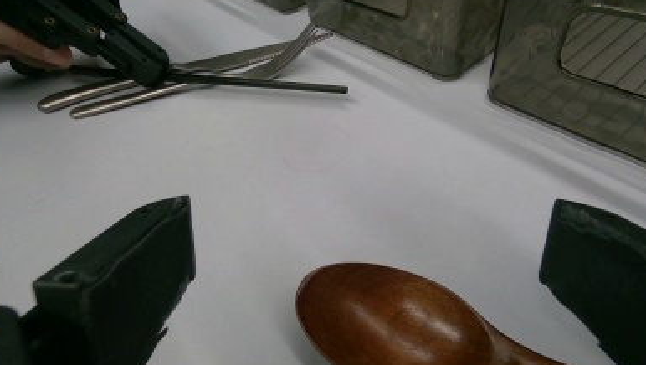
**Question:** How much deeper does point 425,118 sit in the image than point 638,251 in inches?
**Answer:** 5.6 inches

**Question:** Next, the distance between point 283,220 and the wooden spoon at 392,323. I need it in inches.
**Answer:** 3.0 inches

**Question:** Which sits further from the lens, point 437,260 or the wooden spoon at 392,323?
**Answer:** Point 437,260

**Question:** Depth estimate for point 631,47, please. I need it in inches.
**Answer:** 8.5 inches

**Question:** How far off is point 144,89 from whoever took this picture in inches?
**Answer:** 10.6 inches

